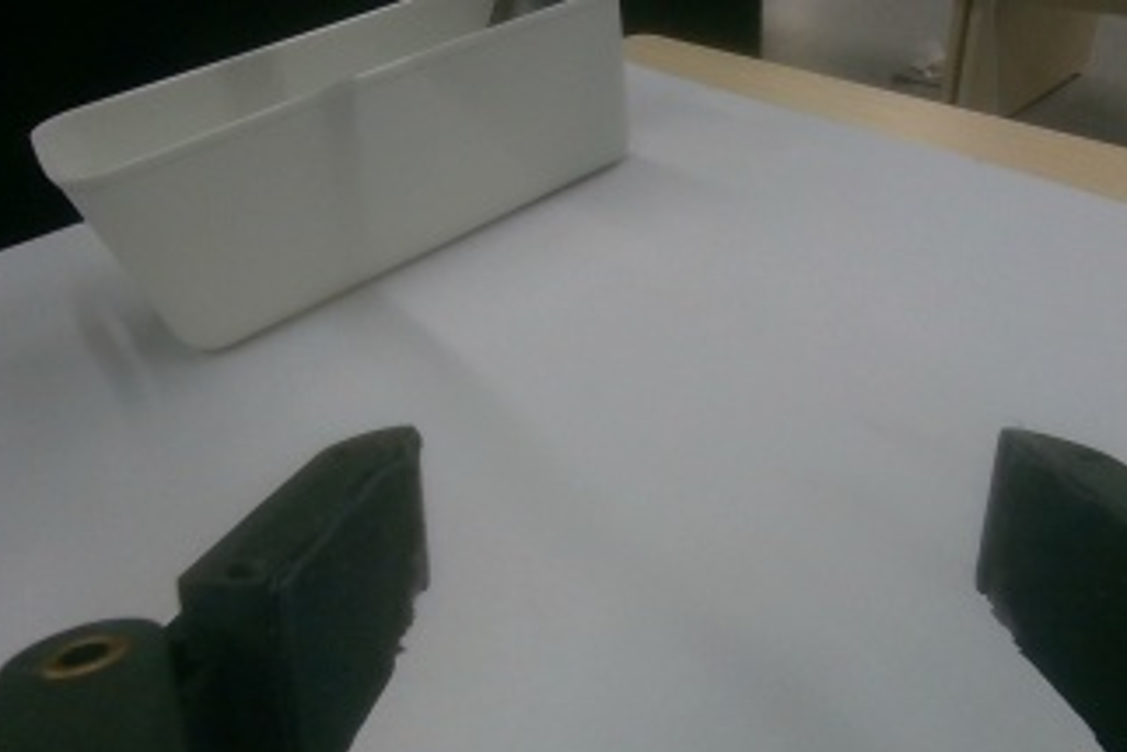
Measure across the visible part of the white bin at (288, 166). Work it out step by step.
Physical size ≈ 25.8 cm
Edge pixels: (106, 241), (622, 72)
Apparent size = √((622 - 106)² + (241 - 72)²) = 543 px
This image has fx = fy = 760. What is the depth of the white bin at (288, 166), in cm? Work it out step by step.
Depth = focal length × physical size / apparent size = 760 × 25.8 / 543 = 36.1 cm
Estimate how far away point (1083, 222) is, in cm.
34.5
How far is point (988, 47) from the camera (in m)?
1.69
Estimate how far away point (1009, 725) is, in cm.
19.1
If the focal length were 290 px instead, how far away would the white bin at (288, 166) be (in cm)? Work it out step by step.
Depth = focal length × physical size / apparent size = 290 × 25.8 / 543 = 13.8 cm
